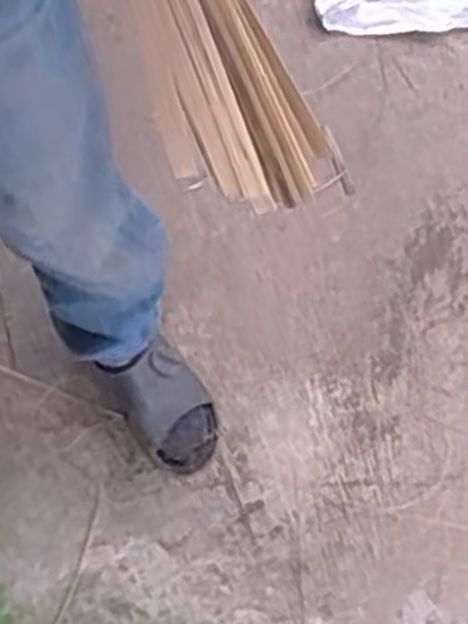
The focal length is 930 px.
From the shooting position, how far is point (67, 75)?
63.7 centimetres

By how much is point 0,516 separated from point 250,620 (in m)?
0.328

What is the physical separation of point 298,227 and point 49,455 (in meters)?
0.458

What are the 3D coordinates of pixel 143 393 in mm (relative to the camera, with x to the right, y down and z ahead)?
(-110, 97, 1147)

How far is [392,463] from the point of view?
1243 millimetres

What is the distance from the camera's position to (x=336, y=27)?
1.427 metres

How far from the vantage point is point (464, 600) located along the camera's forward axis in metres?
1.191

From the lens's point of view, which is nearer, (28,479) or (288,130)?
(288,130)

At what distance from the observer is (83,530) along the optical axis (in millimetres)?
1185

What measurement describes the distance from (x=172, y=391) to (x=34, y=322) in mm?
247

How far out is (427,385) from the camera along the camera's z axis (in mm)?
1285

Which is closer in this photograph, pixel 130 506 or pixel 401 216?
pixel 130 506

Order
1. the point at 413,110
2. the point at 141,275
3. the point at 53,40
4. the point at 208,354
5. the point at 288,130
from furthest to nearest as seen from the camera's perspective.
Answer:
1. the point at 413,110
2. the point at 208,354
3. the point at 141,275
4. the point at 288,130
5. the point at 53,40

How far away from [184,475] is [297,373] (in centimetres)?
20.7

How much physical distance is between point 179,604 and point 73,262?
590 millimetres

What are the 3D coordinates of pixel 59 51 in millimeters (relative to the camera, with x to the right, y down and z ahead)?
(-120, -179, 622)

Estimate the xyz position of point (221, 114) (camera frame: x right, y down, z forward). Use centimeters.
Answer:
(-1.0, -14.8, 68.4)

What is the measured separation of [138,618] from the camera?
116.0 centimetres

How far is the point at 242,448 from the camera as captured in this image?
122.6 cm

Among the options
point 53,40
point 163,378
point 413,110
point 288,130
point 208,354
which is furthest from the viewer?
point 413,110

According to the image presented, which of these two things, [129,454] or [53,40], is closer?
[53,40]

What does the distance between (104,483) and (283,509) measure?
0.228 m

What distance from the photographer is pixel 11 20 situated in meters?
0.581
